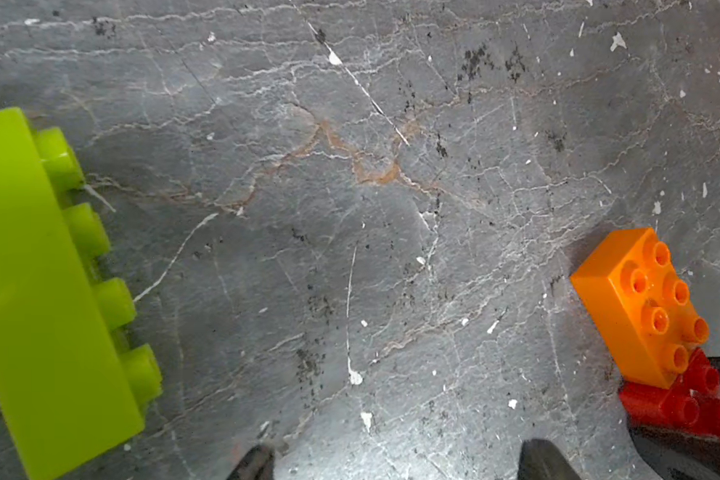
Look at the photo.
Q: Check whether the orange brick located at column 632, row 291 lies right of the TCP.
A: yes
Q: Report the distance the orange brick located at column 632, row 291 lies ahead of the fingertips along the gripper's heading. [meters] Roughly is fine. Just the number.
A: 0.08
